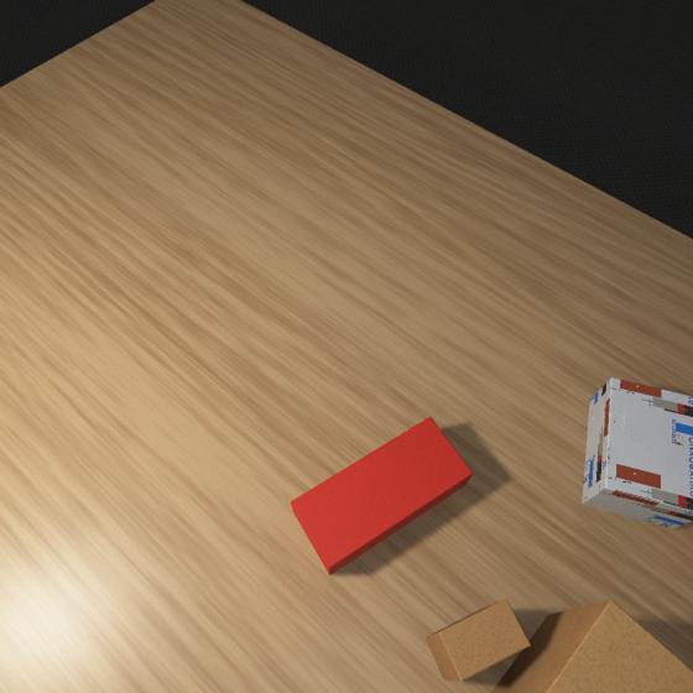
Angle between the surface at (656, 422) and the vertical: 90 deg
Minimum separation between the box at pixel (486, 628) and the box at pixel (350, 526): 6.9 cm
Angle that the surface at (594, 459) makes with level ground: 90 deg
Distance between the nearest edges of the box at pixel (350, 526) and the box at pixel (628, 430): 9.0 cm
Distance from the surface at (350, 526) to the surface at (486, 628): 10.8 cm
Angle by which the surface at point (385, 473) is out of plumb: 90 deg
